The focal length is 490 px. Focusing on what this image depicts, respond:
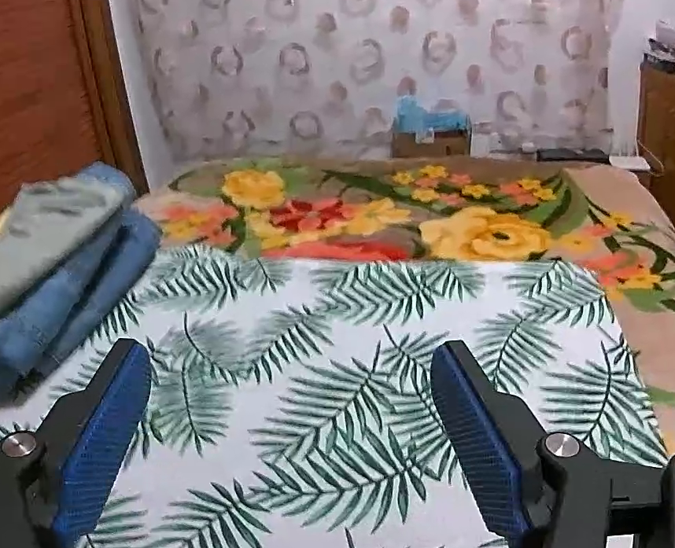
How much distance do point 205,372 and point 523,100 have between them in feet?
6.956

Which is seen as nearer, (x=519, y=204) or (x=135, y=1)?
(x=519, y=204)

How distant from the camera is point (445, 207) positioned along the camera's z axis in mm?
1334

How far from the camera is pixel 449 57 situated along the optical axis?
6.814 feet

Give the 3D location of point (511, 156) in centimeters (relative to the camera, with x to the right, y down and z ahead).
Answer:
(82.3, -52.8, 216.4)

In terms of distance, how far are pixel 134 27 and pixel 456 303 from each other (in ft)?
7.986

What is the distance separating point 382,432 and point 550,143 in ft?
7.125

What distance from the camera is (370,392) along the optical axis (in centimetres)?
40.8

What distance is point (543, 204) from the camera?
1317 millimetres

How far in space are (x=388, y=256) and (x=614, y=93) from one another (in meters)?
1.685

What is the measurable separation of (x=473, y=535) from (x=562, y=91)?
2.232 meters

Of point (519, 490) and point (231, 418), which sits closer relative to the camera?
point (519, 490)

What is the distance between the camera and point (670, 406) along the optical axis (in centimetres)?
64.1

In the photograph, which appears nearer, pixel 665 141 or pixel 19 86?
pixel 19 86

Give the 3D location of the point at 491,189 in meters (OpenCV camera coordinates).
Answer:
(0.461, -0.241, 1.408)

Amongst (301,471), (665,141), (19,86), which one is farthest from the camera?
(665,141)

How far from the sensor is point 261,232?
49.69 inches

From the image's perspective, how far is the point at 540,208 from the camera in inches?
51.11

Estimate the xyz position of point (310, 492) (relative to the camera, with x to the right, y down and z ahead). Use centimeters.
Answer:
(-1.6, 15.7, 32.9)

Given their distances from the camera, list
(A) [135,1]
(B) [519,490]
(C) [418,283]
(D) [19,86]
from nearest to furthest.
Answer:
(B) [519,490], (C) [418,283], (D) [19,86], (A) [135,1]

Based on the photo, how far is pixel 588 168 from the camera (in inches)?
60.05

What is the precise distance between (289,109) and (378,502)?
7.407 ft

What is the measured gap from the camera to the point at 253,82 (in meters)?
2.289
